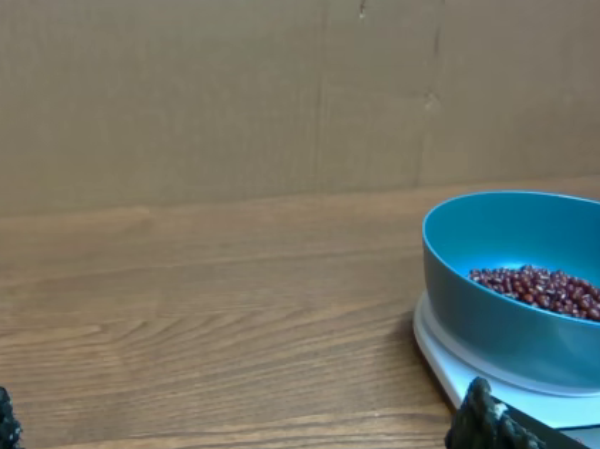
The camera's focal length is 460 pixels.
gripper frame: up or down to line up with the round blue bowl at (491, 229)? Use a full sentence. To aim directly at the round blue bowl at (491, 229), the end effector must shift, in its own frame, down.
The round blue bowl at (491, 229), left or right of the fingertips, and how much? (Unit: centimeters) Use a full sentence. The side-to-side move that centers the gripper on the round blue bowl at (491, 229) is 20.1 cm to the right.
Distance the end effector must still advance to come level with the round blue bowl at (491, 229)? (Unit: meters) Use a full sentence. The forward offset of the round blue bowl at (491, 229) from the gripper's fingertips along the approach axis is 0.268 m.
